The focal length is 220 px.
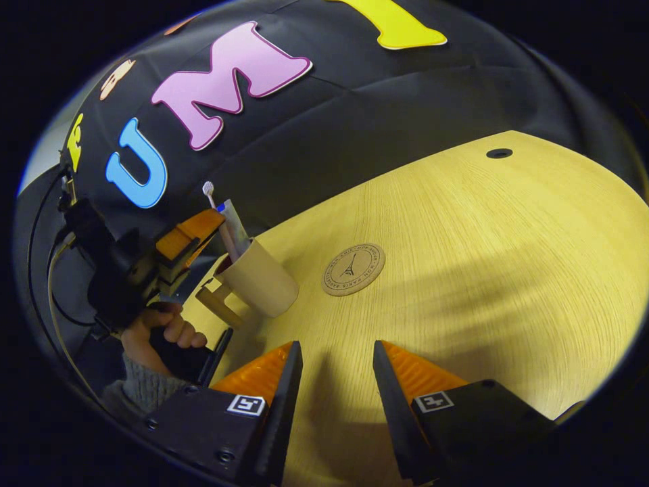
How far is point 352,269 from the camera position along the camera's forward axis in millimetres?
277

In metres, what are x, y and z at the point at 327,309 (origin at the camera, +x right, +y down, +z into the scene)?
(0.003, 0.088, 0.247)

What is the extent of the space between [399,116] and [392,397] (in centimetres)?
51.3

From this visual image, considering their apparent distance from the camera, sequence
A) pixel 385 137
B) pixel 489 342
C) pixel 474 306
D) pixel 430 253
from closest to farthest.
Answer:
pixel 489 342, pixel 474 306, pixel 430 253, pixel 385 137

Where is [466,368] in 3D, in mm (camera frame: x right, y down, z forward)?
(99, 99, 103)

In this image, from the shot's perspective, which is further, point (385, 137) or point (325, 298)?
point (385, 137)

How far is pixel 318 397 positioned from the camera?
0.150 meters

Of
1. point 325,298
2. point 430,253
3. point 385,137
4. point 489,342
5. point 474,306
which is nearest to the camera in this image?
point 489,342

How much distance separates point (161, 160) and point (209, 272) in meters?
0.537

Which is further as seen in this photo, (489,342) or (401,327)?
(401,327)

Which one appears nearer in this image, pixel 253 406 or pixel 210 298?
pixel 253 406

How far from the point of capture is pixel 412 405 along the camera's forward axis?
0.064 meters

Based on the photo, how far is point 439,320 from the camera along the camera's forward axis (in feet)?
0.494

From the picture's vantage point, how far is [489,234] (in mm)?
182

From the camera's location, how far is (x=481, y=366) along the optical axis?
0.319 ft

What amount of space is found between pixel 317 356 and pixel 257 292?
128 millimetres

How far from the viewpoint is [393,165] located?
47.4 cm

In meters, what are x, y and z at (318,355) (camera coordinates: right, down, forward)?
(-0.007, 0.129, 0.194)

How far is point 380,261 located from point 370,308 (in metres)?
0.073

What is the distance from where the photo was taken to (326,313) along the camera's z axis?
0.791 feet

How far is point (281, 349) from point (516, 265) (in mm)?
210

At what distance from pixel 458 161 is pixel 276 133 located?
391 mm

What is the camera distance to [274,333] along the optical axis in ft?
0.865
